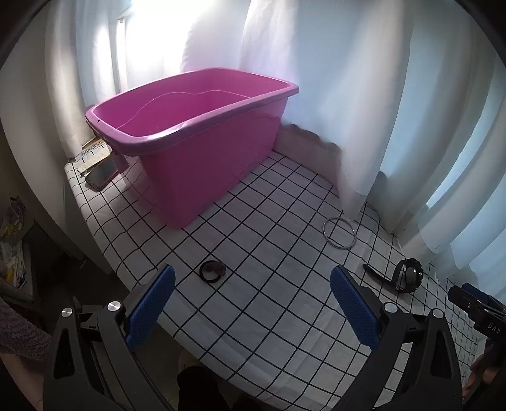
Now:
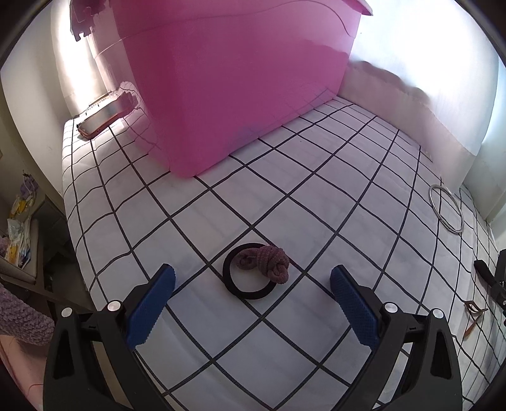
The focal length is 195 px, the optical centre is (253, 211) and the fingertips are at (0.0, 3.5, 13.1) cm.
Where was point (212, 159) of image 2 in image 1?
[189, 219]
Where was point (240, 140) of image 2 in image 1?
[204, 205]
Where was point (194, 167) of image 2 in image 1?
[180, 224]
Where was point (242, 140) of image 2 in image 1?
[205, 205]
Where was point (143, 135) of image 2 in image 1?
[145, 195]
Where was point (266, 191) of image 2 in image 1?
[216, 235]
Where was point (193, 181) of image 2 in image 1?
[180, 231]
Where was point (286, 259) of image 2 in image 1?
[224, 266]
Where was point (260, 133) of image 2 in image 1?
[214, 199]
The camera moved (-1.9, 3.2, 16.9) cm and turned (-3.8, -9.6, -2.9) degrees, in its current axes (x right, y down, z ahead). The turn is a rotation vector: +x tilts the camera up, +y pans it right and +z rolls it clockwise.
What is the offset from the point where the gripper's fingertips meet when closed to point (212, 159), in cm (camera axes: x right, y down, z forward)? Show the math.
Match in image 1: (189, 219)
Lens distortion: small
With the camera's turn undone = (189, 219) rotated by (3.8, 9.6, 2.9) degrees = (224, 204)
Parallax in y = 204 - 159 = 45 px
Pixels from centre = 204 - 211 = -7 px
Depth = (focal length · move down - pixels from centre · move ahead) / parallax = (195 · 3.2 - (-7) · 16.9) / 45 = (624 - (-118.3)) / 45 = 742.3 / 45 = 16.5 cm
Right of the camera ≈ -3.6 cm
Down from the camera ≈ -4.6 cm
Offset = (right, down, depth) - fingertips = (-3.6, -4.6, 16.5) - (0.0, 3.5, 13.1) = (-3.6, -8.1, 3.4) cm
Is that point where the fingertips would close? no
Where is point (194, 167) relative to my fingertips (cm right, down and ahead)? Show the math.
Match in image 1: (180, 224)
Lens distortion: too large to triangulate
Estimated depth ≈ 15.0 cm
Right of the camera ≈ -4.8 cm
Down from the camera ≈ -3.6 cm
Offset = (right, down, depth) - fingertips = (-4.8, -3.6, 15.0) - (0.0, 3.5, 13.1) = (-4.8, -7.1, 1.9) cm
Is that point where the fingertips would close? no
